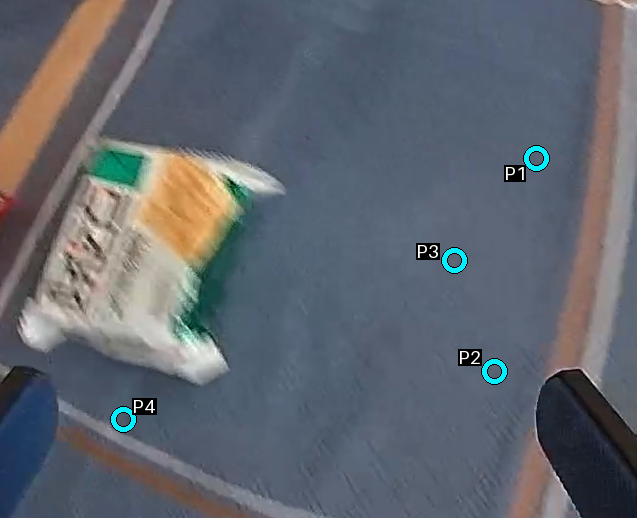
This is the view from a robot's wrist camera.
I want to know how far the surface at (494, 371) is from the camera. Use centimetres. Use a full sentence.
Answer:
The surface at (494, 371) sits 17.3 centimeters from the camera.
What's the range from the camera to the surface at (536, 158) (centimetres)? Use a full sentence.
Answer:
The surface at (536, 158) sits 19.5 centimeters from the camera.
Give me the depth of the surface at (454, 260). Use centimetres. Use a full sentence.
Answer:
The scene depth at the surface at (454, 260) is 18.6 centimeters.
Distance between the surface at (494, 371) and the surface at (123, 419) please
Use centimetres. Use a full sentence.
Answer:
From the surface at (494, 371) to the surface at (123, 419) it is 11.8 centimeters.
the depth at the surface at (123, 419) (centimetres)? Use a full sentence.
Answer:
The distance from the camera to the surface at (123, 419) comes out to 17.5 centimeters.
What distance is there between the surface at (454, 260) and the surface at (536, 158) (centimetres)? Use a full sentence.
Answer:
The real-world distance between the surface at (454, 260) and the surface at (536, 158) is approximately 5.0 centimeters.
